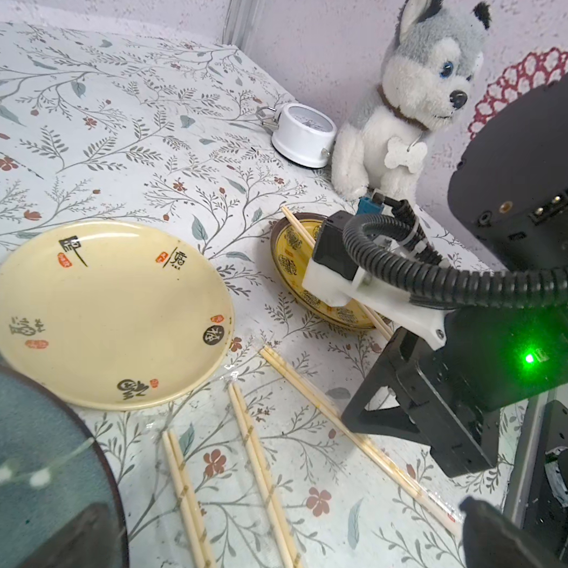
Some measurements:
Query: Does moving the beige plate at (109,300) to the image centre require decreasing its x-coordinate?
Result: no
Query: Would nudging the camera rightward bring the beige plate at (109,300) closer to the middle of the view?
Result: no
